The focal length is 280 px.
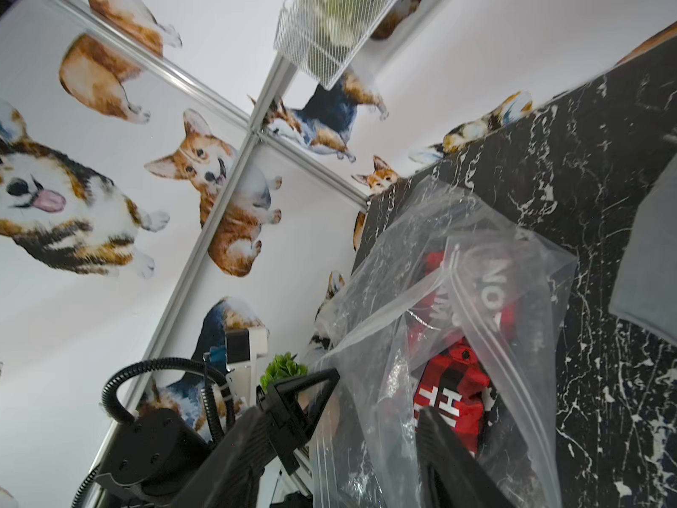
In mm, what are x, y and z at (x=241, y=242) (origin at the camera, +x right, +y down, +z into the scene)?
(-270, -30, 796)

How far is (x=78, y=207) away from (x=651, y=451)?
0.973 meters

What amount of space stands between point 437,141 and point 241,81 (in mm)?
504

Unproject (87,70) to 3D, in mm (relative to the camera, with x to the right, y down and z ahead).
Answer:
(-590, -404, 679)

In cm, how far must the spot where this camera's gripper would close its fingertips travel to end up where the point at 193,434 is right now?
23.2

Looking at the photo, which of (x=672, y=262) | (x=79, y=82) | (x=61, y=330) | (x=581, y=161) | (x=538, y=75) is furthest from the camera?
(x=79, y=82)

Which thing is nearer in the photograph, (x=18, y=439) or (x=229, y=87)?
(x=18, y=439)

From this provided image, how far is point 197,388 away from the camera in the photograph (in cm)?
68.9

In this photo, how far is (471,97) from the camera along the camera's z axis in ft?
1.878

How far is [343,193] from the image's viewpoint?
38.54 inches

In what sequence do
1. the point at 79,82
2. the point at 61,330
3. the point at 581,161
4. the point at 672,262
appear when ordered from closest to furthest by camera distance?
the point at 672,262 < the point at 581,161 < the point at 61,330 < the point at 79,82

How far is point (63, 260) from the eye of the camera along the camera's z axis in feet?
1.986

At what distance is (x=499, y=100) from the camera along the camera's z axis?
0.560m

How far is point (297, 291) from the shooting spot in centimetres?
85.3

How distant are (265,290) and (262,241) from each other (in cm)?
13.2

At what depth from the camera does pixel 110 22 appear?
67.2 cm

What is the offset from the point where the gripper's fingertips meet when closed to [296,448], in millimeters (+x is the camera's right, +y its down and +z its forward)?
(-46, 140, 204)

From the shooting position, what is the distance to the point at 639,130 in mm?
362

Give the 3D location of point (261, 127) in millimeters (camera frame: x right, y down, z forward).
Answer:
(-222, -339, 825)

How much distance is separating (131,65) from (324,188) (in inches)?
22.81

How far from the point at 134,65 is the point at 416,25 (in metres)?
0.698

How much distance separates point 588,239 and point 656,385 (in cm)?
16.5

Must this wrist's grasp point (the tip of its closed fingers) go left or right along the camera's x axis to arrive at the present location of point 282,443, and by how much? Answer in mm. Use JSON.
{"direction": "left", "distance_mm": 59}

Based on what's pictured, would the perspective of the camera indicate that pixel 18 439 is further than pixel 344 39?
Yes

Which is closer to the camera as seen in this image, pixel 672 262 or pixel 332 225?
pixel 672 262

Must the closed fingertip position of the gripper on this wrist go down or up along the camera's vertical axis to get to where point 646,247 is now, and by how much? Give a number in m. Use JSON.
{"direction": "up", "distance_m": 0.057}

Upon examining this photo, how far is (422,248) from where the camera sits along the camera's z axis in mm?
630
